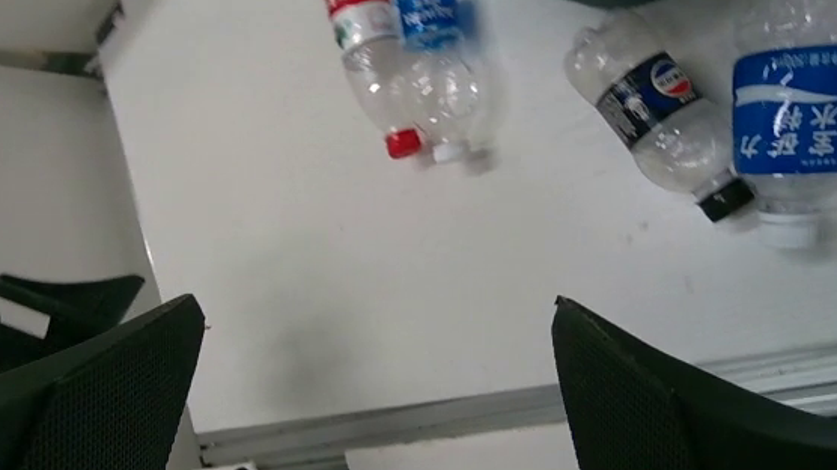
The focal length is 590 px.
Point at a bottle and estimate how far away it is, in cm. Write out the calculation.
Location: (676, 133)
Opposite edges: (591, 28), (735, 210)
Apparent size = √((735 - 591)² + (210 - 28)²) = 232 px
Physical size ≈ 15.7 cm
Distance = focal length × physical size / apparent size = 590 × 15.7 / 232 = 39.9 cm
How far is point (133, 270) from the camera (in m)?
1.035
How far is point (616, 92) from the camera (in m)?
0.390
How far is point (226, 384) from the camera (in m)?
0.862
